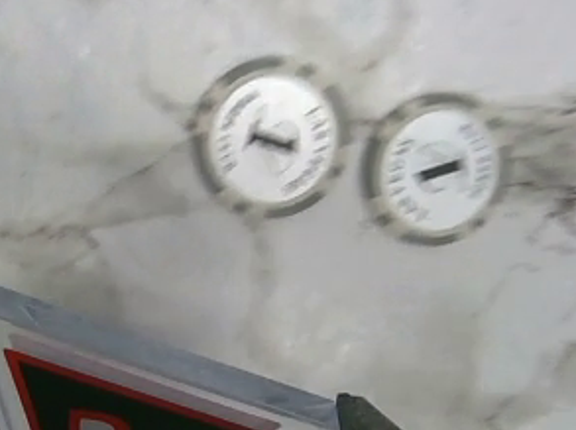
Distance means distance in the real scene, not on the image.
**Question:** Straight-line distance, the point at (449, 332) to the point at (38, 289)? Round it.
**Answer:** Roughly 11 cm.

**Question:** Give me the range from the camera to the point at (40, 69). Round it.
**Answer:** Roughly 19 cm.

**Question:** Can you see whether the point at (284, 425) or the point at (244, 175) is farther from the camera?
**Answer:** The point at (244, 175).

